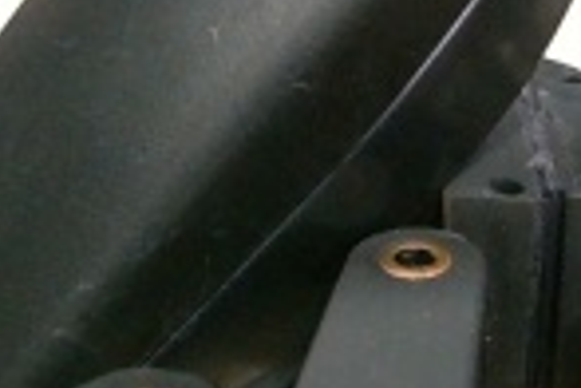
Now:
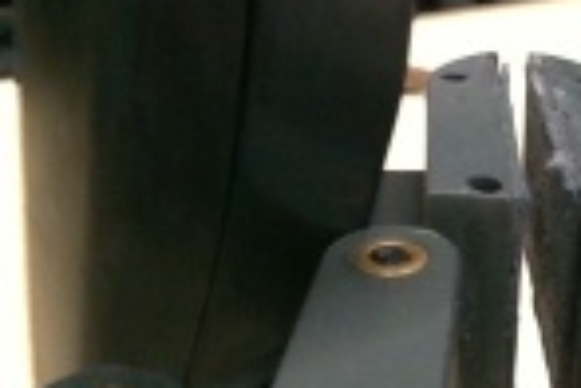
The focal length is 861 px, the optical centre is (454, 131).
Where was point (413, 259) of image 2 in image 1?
on the gripper
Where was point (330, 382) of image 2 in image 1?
on the gripper
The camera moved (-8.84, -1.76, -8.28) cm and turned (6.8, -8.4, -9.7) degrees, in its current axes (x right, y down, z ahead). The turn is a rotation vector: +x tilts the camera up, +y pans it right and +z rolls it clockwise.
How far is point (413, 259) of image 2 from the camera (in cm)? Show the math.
Match in image 1: it moves with the camera, so can't triangulate
Depth by eye ≈ 7.7 cm
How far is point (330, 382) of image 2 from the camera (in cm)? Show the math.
Match in image 1: it moves with the camera, so can't triangulate
Depth by eye ≈ 6.1 cm
